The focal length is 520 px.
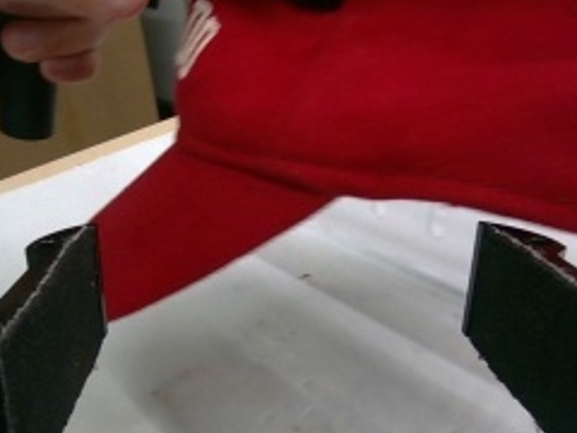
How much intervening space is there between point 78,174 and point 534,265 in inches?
19.04

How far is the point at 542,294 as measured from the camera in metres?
0.089

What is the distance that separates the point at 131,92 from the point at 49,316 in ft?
6.580

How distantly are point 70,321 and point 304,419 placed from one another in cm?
17.1

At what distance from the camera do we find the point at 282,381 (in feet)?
0.831

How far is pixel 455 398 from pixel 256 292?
0.414 ft

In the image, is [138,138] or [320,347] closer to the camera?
[320,347]

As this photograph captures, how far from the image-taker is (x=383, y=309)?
0.970 feet

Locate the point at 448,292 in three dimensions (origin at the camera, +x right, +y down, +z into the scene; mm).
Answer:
(89, 43, 304)

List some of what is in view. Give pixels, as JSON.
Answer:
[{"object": "brim", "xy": [203, 236]}, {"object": "cap", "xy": [491, 92]}]

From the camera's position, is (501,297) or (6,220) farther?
(6,220)

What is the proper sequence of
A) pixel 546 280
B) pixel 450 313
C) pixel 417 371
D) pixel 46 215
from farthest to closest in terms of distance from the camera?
1. pixel 46 215
2. pixel 450 313
3. pixel 417 371
4. pixel 546 280

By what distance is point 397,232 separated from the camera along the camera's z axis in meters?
0.362

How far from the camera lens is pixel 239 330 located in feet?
0.939

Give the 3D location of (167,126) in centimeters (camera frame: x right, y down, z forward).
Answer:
(-14.9, -11.0, 63.0)

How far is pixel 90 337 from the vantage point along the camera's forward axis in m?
0.090

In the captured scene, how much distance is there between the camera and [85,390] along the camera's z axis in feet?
0.829

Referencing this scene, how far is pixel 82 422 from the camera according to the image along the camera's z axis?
23.6 cm
